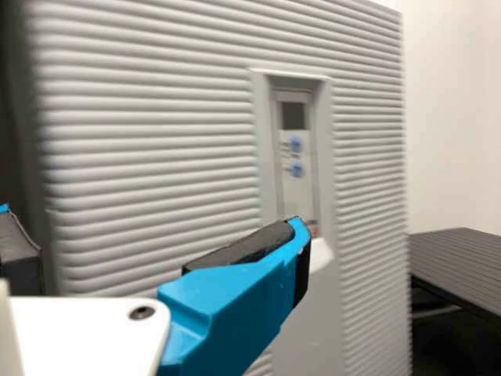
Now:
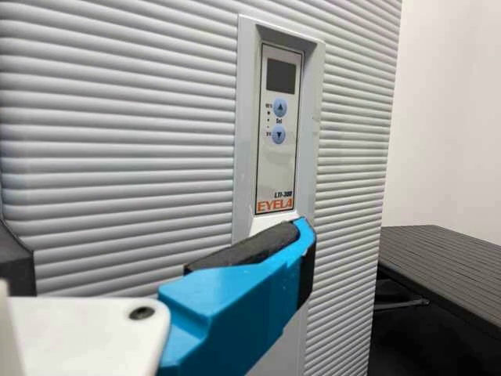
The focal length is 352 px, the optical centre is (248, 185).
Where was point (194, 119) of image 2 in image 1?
[217, 165]
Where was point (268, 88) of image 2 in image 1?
[281, 127]
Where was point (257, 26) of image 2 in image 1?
[265, 76]
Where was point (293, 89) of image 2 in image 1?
[305, 124]
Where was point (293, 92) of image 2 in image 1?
[306, 127]
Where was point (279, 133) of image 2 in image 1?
[295, 165]
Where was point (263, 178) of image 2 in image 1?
[284, 208]
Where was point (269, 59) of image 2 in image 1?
[281, 103]
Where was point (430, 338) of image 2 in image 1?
[469, 343]
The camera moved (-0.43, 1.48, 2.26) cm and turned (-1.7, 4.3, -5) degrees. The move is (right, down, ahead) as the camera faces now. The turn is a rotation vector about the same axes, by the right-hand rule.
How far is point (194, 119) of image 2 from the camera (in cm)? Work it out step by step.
Match in image 1: (217, 165)
Lens distortion: small
Corrected for the turn = (217, 165) rotated by (1.7, -4.3, 5) degrees = (192, 150)
Shift in y = 150 - 119 = 31 px
Pixels from centre = 150 - 185 = -35 px
Depth = (focal length * move down - pixels from centre * move ahead) / shift = (352 * 1.48 - (-35) * 2.26) / 31 = (520.96 - (-79.1)) / 31 = 600.06 / 31 = 19.4 cm
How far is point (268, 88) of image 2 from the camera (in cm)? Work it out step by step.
Match in image 1: (281, 127)
Lens distortion: small
Corrected for the turn = (281, 127) rotated by (1.7, -4.3, 5) degrees = (260, 118)
Shift in y = 118 - 88 = 30 px
Pixels from centre = 118 - 185 = -67 px
Depth = (focal length * move down - pixels from centre * move ahead) / shift = (352 * 1.48 - (-67) * 2.26) / 30 = (520.96 - (-151.42)) / 30 = 672.38 / 30 = 22.4 cm
